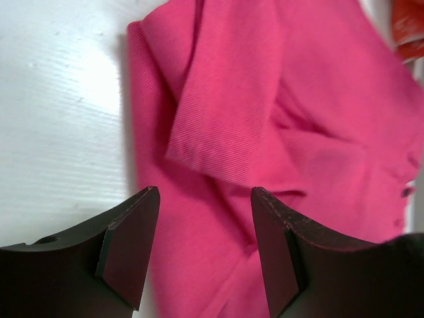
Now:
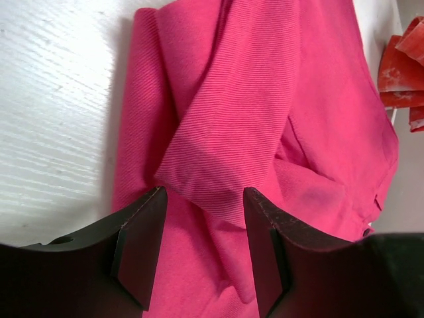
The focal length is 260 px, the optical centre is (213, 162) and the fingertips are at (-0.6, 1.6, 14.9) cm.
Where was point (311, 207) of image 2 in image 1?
[329, 169]
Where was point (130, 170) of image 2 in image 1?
[145, 154]
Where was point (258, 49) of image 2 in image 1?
[236, 32]
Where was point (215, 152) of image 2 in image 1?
[212, 125]
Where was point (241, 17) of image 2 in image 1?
[215, 10]
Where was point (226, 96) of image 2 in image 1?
[213, 78]
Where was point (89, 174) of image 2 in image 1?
[115, 162]
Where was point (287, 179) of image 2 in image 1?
[295, 146]
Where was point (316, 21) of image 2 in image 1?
out of view
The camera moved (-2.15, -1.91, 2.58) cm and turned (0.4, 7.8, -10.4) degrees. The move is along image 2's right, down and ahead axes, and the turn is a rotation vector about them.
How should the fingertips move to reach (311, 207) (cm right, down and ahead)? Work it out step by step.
Same point in image 1: (329, 169)
Lens distortion: small
With the camera's turn undone = (329, 169) rotated by (-0.4, -7.8, 10.4) degrees = (286, 187)
Disparity in x = 286 − 311 = -25 px
Pixels from centre = 286 − 213 = 73 px
Depth = (focal length × move right − pixels from centre × move ahead) / disparity = (260 × (-2.15) − 73 × 2.58) / (-25) = (-559 − 188.34) / (-25) = -747.34 / (-25) = 29.9 cm
Right of the camera = (x − centre x) × depth / focal length = (311 − 213) × 29.9 / 260 = 11.3 cm
Down from the camera = (y − centre y) × depth / focal length = (207 − 162) × 29.9 / 260 = 5.2 cm
Offset = (right, down, depth) − fingertips = (11.3, 5.2, 29.9) − (-0.6, 1.6, 14.9) = (11.9, 3.6, 15.0) cm
Would closing now pinch that exact spot? no
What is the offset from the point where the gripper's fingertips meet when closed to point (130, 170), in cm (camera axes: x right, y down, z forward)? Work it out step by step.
Same point in image 1: (145, 154)
Lens distortion: small
With the camera's turn undone = (145, 154) rotated by (-0.4, -7.8, 10.4) degrees = (108, 139)
Disparity in y = 139 − 170 = -31 px
Pixels from centre = 139 − 162 = -23 px
Depth = (focal length × move down − pixels from centre × move ahead) / disparity = (260 × (-1.91) − (-23) × 2.58) / (-31) = (-496.6 − (-59.34)) / (-31) = -437.26 / (-31) = 14.1 cm
Right of the camera = (x − centre x) × depth / focal length = (130 − 213) × 14.1 / 260 = -4.5 cm
Down from the camera = (y − centre y) × depth / focal length = (170 − 162) × 14.1 / 260 = 0.4 cm
Offset = (right, down, depth) − fingertips = (-4.5, 0.4, 14.1) − (-0.6, 1.6, 14.9) = (-3.9, -1.2, -0.8) cm
Would closing now pinch that exact spot? maybe
